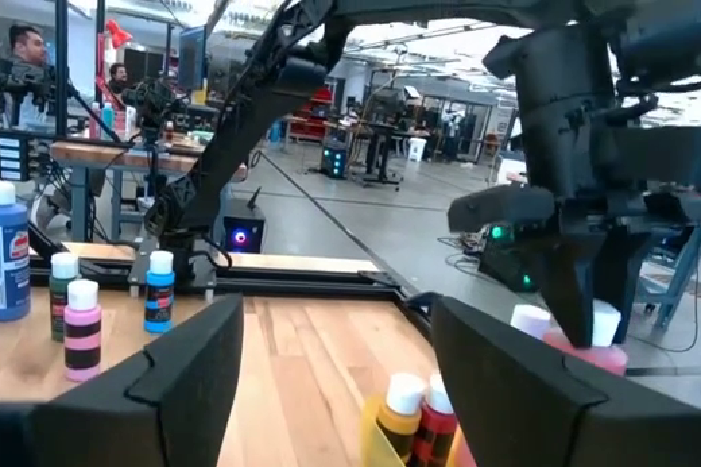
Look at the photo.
[request] Are both of these false from the camera's view: 'the pink bottle at column 82, row 312 is right of the gripper' and 'the gripper is left of the pink bottle at column 82, row 312'? Answer in JSON.
[reply] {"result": "yes"}
[request] For a person standing opposite the camera and facing it, which side of the white cap at column 406, row 389 is the pink bottle at column 82, row 312 on from their point of view, right or left? Answer in JSON.
[reply] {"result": "right"}
[request] Which side of the photo, top or bottom, should a crop start from so that the pink bottle at column 82, row 312 disappears before the white cap at column 406, row 389? Answer in JSON.
[reply] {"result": "top"}
